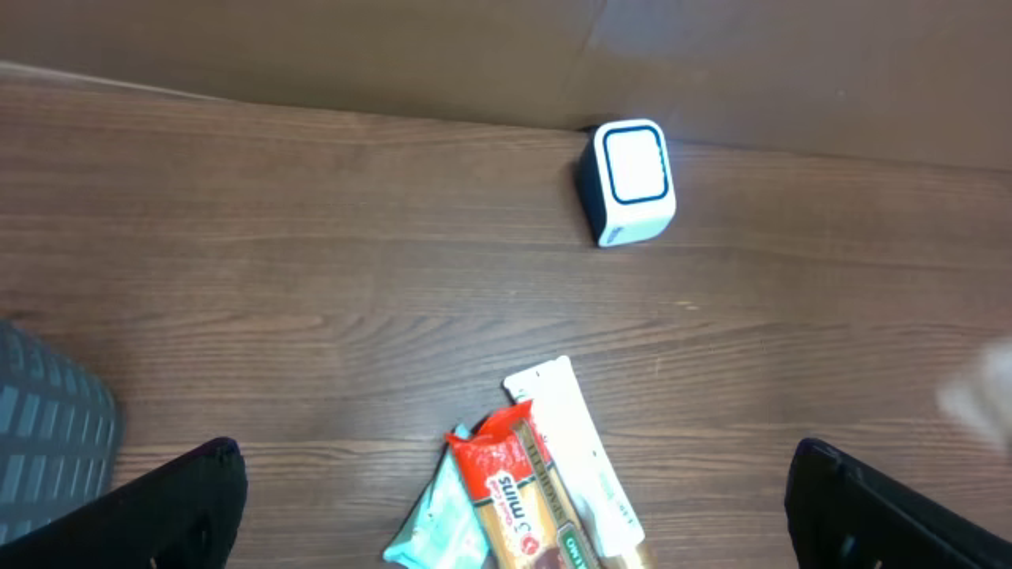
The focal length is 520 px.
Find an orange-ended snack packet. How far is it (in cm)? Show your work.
Position in the image: (525, 511)
Opposite edges: (480, 517), (560, 483)
Size in pixels = sqrt((560 - 480)**2 + (517 - 483)**2) = 87 px
Real size ~ 7.8 cm
Depth = focal length * real size / size in pixels = 520 * 7.8 / 87 = 46.6 cm
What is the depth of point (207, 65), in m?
0.55
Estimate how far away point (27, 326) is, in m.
0.47
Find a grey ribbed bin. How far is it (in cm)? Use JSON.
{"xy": [57, 405], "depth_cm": 35.3}
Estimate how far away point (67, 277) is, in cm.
48.8
